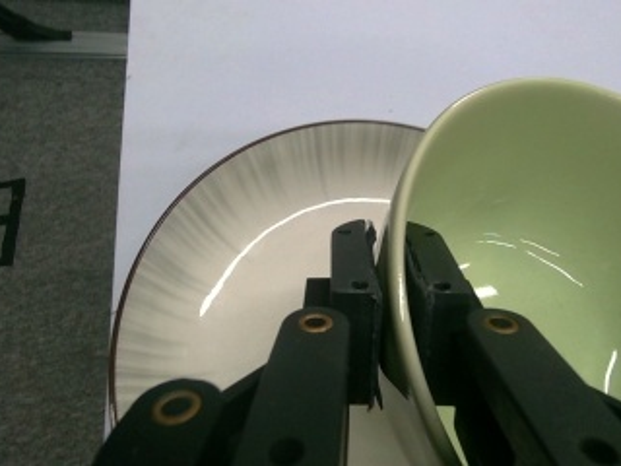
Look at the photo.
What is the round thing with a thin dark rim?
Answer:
A plate
Does the camera see the spot at pixel x=88, y=412 at a greater distance than the spot at pixel x=594, y=284? (Y/N)
Answer:
Y
I need to know which of the spot at pixel x=435, y=99 and the spot at pixel x=398, y=348 is farther from the camera.
Answer:
the spot at pixel x=435, y=99
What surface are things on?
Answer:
A white tabletop
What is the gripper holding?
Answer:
The rim of a green bowl
Estimate the camera's range to the spot at pixel x=129, y=90. Don't use digits.
Answer:
twenty-one centimetres
the pale green bowl at x=569, y=241 further from lens than the white plate at x=249, y=253
(Y/N)
Answer:
N
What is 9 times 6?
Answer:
9 times 6 is 54.
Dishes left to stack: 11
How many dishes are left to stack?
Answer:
There are 11 dishes left to stack.
